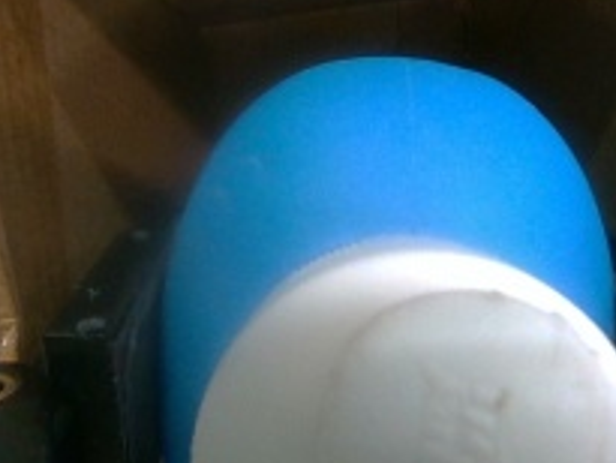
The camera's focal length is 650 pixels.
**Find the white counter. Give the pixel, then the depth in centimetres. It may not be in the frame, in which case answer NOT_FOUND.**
NOT_FOUND

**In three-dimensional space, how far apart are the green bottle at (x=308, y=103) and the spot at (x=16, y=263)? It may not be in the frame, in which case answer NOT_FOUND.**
NOT_FOUND

